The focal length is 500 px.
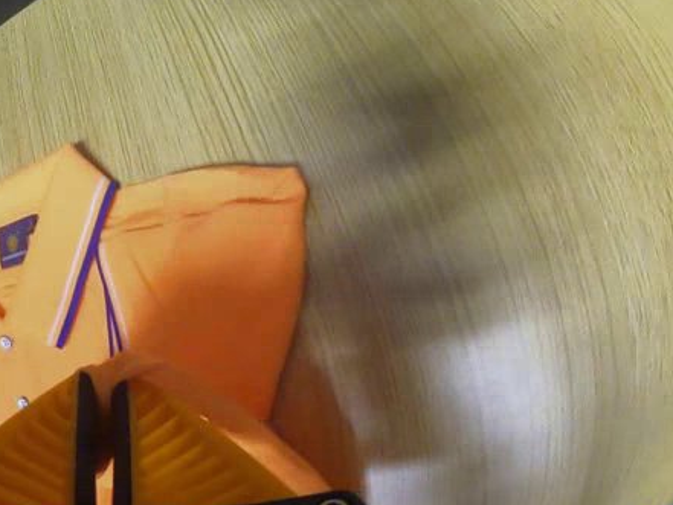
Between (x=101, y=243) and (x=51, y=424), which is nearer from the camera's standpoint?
(x=51, y=424)

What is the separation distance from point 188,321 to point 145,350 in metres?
0.03

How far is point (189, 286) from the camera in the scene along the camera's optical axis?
0.701 ft

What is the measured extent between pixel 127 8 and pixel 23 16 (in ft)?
0.35

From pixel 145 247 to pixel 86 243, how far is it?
0.04 m

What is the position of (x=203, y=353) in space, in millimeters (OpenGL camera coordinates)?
(-56, -51, -209)

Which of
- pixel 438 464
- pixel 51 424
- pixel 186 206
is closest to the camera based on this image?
pixel 51 424

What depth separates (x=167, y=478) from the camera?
0.09m

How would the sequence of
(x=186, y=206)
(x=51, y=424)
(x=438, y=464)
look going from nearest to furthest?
(x=51, y=424) → (x=438, y=464) → (x=186, y=206)

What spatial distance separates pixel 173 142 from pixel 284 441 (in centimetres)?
17.3

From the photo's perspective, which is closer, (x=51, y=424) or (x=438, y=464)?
(x=51, y=424)

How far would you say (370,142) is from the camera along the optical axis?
21.3 cm

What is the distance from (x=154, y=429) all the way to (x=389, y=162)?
0.15m

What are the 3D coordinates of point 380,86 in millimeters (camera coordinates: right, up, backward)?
(25, 82, -214)

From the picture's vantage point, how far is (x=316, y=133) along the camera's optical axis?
21.8cm

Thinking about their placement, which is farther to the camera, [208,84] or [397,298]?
[208,84]

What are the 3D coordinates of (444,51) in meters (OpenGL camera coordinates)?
(0.059, 0.097, -0.209)

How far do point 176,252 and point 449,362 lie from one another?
0.444ft

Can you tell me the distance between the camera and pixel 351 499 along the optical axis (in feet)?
0.28

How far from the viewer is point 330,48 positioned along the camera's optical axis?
0.22 m

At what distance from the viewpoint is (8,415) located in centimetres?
22.7

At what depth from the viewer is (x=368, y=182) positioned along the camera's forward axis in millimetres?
211

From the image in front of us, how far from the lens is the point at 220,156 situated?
22.6 centimetres
